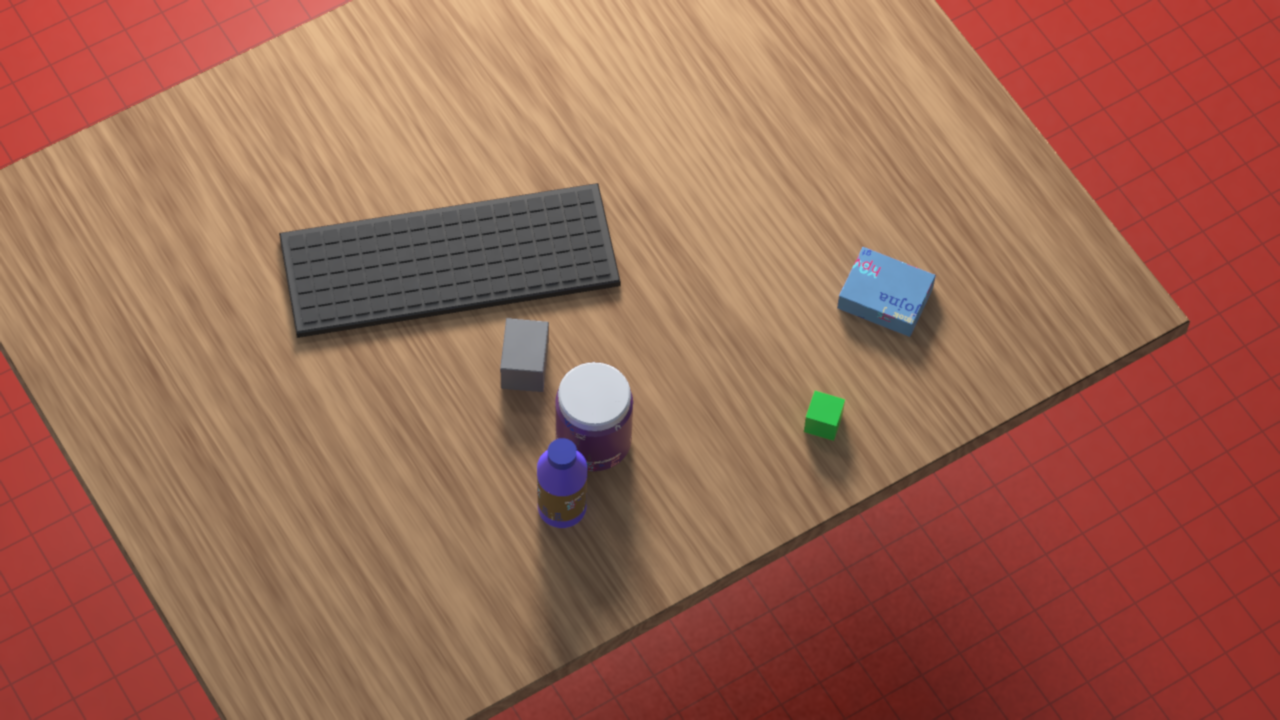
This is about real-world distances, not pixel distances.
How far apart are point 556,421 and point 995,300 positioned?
20.41 inches

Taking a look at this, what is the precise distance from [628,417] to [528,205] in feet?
1.077

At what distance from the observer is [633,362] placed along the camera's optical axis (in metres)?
3.627

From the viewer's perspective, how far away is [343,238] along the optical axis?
144.75 inches

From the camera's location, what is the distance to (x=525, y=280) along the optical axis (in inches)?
144.05

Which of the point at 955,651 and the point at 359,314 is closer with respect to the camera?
the point at 359,314

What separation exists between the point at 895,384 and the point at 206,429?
2.435 ft

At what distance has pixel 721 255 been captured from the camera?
369.6 cm

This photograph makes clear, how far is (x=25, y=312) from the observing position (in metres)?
3.642

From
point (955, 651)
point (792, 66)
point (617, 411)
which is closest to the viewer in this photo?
point (617, 411)

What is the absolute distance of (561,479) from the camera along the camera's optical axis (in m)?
3.445

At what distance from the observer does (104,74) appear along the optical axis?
15.323 ft

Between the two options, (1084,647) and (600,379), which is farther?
(1084,647)

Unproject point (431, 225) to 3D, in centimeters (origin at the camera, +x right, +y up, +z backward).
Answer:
(-23.0, 14.8, -368.7)

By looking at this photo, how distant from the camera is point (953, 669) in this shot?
13.957 ft

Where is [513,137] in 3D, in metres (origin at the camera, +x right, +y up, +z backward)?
(-0.142, 0.250, -3.766)

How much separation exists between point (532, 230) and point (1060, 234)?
0.586m
